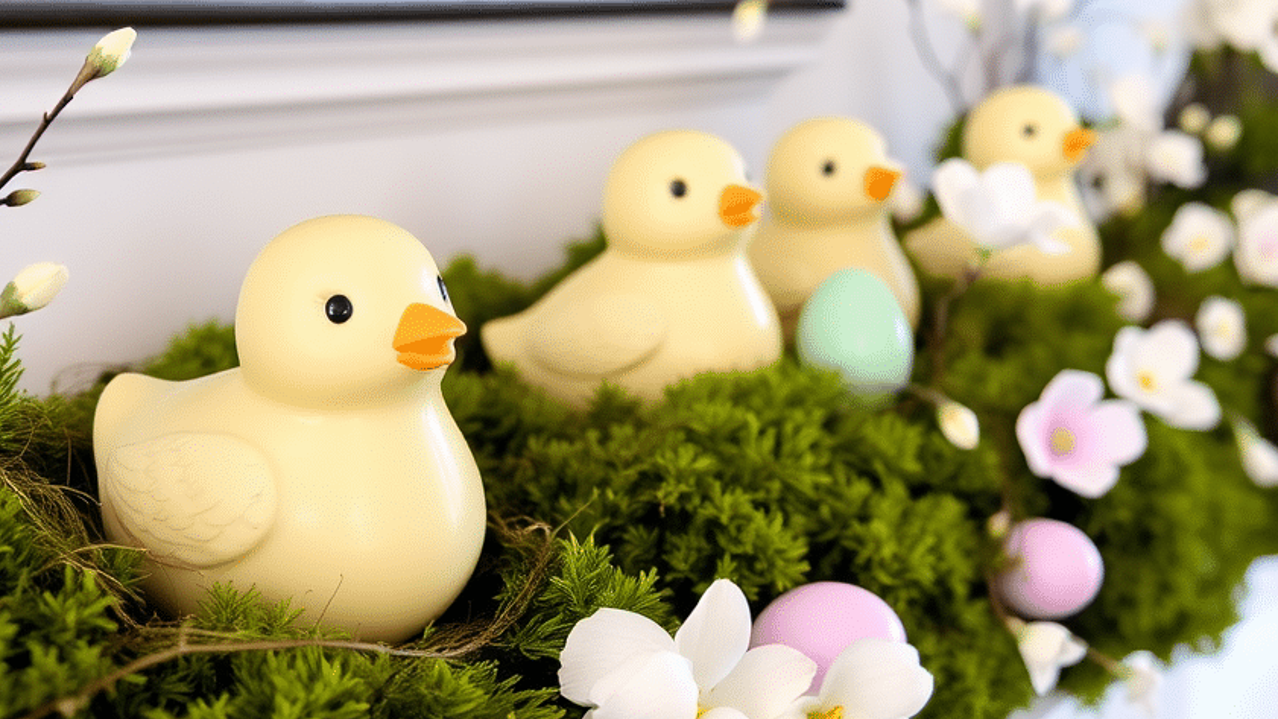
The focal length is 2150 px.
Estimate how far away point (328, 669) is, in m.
0.514
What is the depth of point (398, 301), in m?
0.553
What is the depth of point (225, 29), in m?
0.727
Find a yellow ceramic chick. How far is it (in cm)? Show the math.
Location: (309, 444)
Edge pixels: (183, 611), (409, 236)
Size in pixels = sqrt((409 - 183)^2 + (611 - 236)^2) = 438 px
Physical size: about 11.4 cm
Depth = focal length * physical size / size in pixels = 2150 * 11.4 / 438 = 56.0 cm
